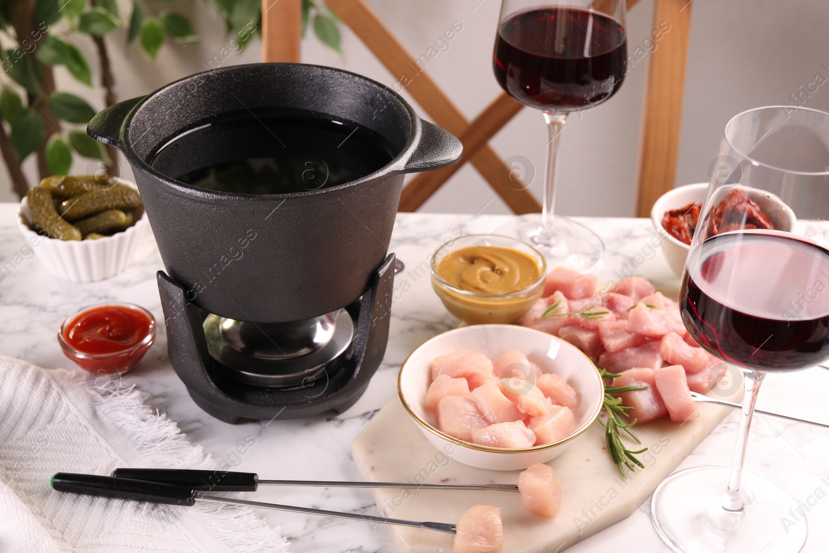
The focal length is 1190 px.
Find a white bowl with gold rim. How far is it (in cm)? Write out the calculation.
Pixel: (491, 349)
Opposite edges: (397, 389), (603, 389)
Span in the image = 603 − 397 = 206 px
Actual span ≈ 12.7 cm
Distance from the camera = focal length × actual span ÷ span in the image = 1190 × 12.7 ÷ 206 = 73.4 cm
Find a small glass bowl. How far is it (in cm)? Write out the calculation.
Pixel: (487, 301)
Opposite edges: (432, 283), (543, 288)
Span in the image = √((543 − 432)² + (288 − 283)²) = 111 px
Actual span ≈ 7.4 cm
Distance from the camera = focal length × actual span ÷ span in the image = 1190 × 7.4 ÷ 111 = 79.3 cm
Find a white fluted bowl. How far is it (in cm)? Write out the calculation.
Pixel: (84, 251)
Opposite edges: (29, 244), (133, 251)
Span in the image = √((133 − 29)² + (251 − 244)²) = 104 px
Actual span ≈ 7.4 cm
Distance from the camera = focal length × actual span ÷ span in the image = 1190 × 7.4 ÷ 104 = 84.7 cm
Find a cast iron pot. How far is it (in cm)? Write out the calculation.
Pixel: (273, 226)
Opposite edges: (87, 130), (452, 163)
Span in the image = √((452 − 87)² + (163 − 130)²) = 366 px
Actual span ≈ 20.7 cm
Distance from the camera = focal length × actual span ÷ span in the image = 1190 × 20.7 ÷ 366 = 67.3 cm
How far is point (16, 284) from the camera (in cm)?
84.7
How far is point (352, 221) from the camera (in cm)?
65.7
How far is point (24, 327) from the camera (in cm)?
80.9
